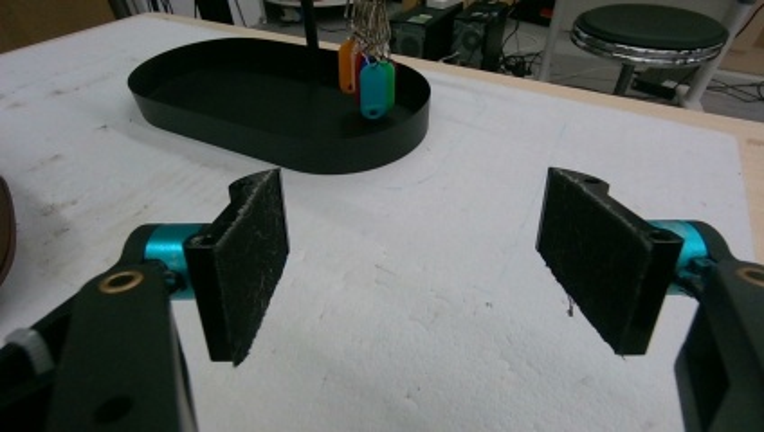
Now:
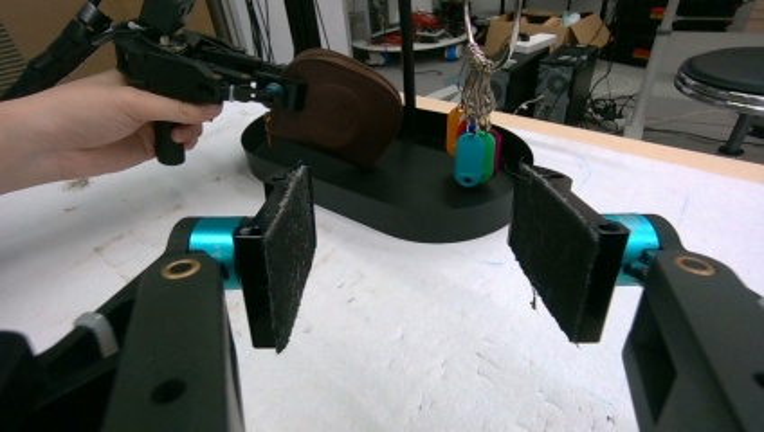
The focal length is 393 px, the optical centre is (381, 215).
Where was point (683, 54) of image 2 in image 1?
[578, 10]
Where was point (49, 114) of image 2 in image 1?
out of view
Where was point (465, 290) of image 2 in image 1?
[366, 213]
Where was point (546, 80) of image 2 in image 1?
[461, 36]
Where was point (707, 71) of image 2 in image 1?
[596, 24]
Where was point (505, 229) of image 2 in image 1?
[406, 158]
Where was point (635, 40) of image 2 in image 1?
[540, 1]
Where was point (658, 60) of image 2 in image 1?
[559, 18]
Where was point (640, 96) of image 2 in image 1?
[545, 53]
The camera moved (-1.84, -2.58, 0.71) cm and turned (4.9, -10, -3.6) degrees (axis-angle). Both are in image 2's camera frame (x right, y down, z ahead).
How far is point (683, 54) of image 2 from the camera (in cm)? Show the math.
Same point in image 1: (578, 10)
Lens distortion: small
With the camera's turn undone = (578, 10) rotated by (-4.9, 10, 3.6) degrees = (675, 46)
Disparity in x = 675 − 683 = -8 px, too small to triangulate
Estimated depth ≈ 139.3 cm
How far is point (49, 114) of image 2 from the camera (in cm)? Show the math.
Same point in image 1: out of view, so can't triangulate
Estimated depth ≈ 25.6 cm
